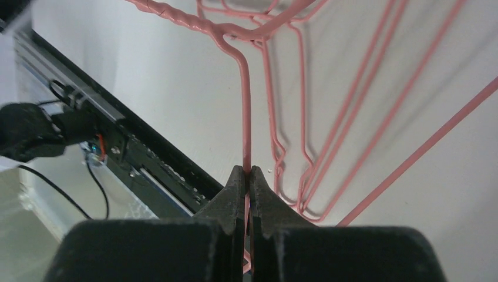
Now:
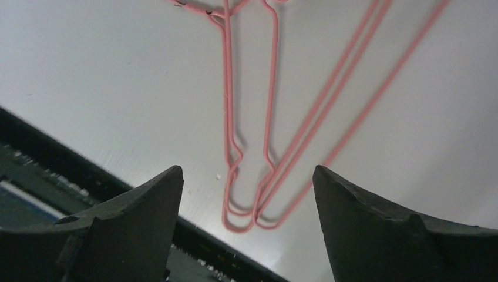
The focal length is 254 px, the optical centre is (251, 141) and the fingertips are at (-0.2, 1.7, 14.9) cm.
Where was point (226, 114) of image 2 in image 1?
[270, 117]
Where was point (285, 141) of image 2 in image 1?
[322, 138]
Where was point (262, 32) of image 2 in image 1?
[292, 49]
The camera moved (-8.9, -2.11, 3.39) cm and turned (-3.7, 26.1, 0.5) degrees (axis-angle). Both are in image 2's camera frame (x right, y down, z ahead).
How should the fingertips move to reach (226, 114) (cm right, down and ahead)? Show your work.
Match in image 1: (270, 117)
Lens distortion: small
With the camera's turn undone = (270, 117) rotated by (3.7, -26.1, -0.5) degrees = (149, 98)
Parallax in x = 149 − 226 = -77 px
Pixels from centre = 149 − 251 = -102 px
Depth = (focal length × move right − pixels from centre × move ahead) ÷ parallax = (254 × (-8.9) − (-102) × 3.39) ÷ (-77) = (-2260.6 − (-345.78)) ÷ (-77) = -1914.82 ÷ (-77) = 24.9 cm
Right of the camera = (x − centre x) × depth ÷ focal length = (226 − 251) × 24.9 ÷ 254 = -2.5 cm
Down from the camera = (y − centre y) × depth ÷ focal length = (114 − 141) × 24.9 ÷ 254 = -2.6 cm
From the fingertips = (right, down, depth) − fingertips = (-2.5, -2.6, 24.9) − (-0.2, 1.7, 14.9) = (-2.3, -4.3, 10.0) cm
Would the fingertips close on that exact spot? no
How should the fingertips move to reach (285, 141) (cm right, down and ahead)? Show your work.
Match in image 1: (322, 138)
Lens distortion: small
With the camera's turn undone = (322, 138) rotated by (3.7, -26.1, -0.5) degrees = (204, 121)
Parallax in x = 204 − 285 = -81 px
Pixels from centre = 204 − 251 = -47 px
Depth = (focal length × move right − pixels from centre × move ahead) ÷ parallax = (254 × (-8.9) − (-47) × 3.39) ÷ (-81) = (-2260.6 − (-159.33)) ÷ (-81) = -2101.27 ÷ (-81) = 25.9 cm
Right of the camera = (x − centre x) × depth ÷ focal length = (285 − 251) × 25.9 ÷ 254 = 3.5 cm
Down from the camera = (y − centre y) × depth ÷ focal length = (141 − 141) × 25.9 ÷ 254 = 0.0 cm
From the fingertips = (right, down, depth) − fingertips = (3.5, 0.0, 25.9) − (-0.2, 1.7, 14.9) = (3.7, -1.7, 11.0) cm
Would the fingertips close on that exact spot? no
